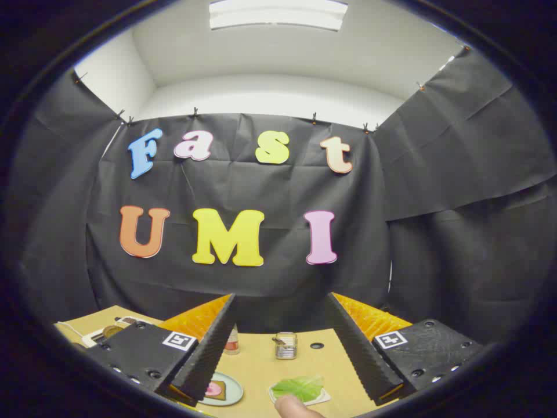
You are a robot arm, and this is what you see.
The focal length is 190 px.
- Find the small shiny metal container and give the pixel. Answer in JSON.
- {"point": [285, 345]}
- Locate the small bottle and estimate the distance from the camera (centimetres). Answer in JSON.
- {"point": [232, 343], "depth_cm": 45.0}
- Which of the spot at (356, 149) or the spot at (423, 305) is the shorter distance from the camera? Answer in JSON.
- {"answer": "spot at (423, 305)"}
